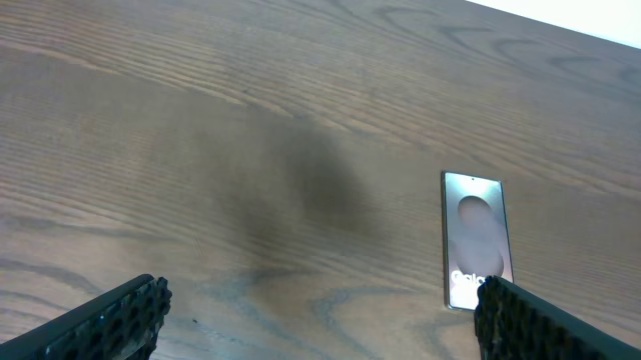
Is the phone inside 65cm of the manipulator's finger tips?
yes

